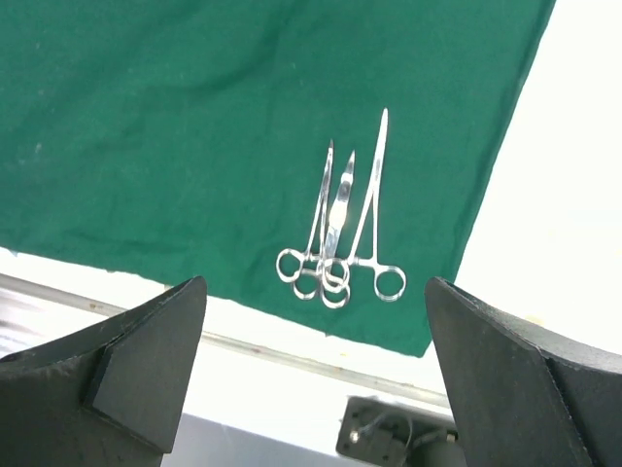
(1) teleop check: sideways distance from claw to the cloth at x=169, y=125? (in cm) Positive means right.
Solution: -13
(2) Along the gripper's axis, how far is the cloth ahead of the jaws? (in cm)
Solution: 20
